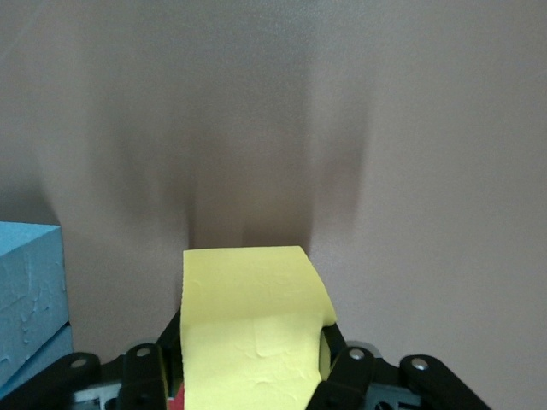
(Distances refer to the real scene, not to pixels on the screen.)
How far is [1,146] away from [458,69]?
0.795 ft

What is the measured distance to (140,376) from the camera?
97mm

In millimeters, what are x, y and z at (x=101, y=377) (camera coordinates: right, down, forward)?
(-57, 56, 108)

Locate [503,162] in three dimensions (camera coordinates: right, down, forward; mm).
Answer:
(126, -26, 182)

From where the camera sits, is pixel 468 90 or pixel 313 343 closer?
pixel 313 343

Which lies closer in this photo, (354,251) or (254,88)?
(254,88)

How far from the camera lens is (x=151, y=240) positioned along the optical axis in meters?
0.19

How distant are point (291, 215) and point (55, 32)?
0.15 metres

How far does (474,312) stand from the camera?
0.21 metres

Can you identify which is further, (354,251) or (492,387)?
(492,387)

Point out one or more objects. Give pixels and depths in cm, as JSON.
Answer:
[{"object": "yellow block", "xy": [248, 332], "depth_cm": 12.7}, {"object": "blue cube", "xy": [30, 290], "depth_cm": 16.5}]

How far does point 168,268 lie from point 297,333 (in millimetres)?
96

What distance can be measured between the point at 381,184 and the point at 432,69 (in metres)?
0.06

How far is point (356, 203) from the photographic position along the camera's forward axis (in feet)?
0.61

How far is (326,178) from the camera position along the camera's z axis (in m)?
0.18

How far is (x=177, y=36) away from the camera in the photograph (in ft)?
0.53

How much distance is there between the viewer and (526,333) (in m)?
0.21

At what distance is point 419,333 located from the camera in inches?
8.22
